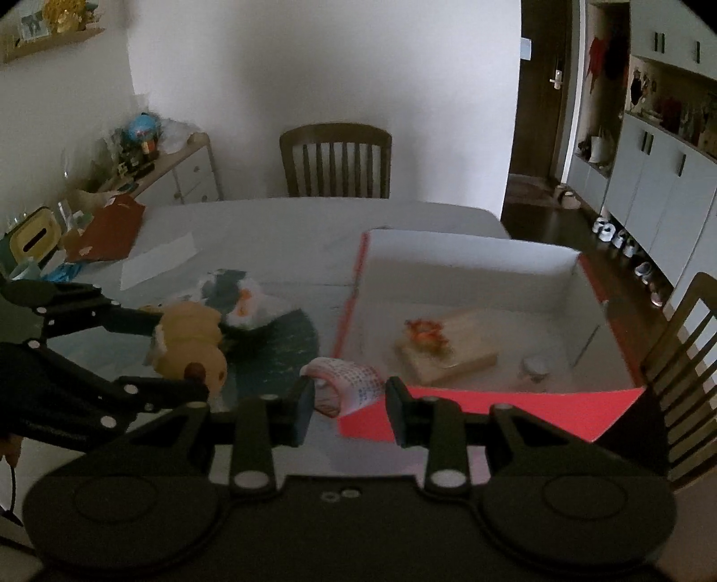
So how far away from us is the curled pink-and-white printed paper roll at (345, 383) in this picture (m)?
Approximately 0.146 metres.

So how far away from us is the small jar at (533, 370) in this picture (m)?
Approximately 0.344 metres.

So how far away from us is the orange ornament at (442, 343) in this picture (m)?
Approximately 0.347 metres.

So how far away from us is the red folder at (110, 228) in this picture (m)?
Approximately 0.625 metres.

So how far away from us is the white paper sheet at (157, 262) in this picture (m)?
Approximately 0.574 metres.

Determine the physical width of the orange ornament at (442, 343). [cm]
I'd estimate 4.0 centimetres.

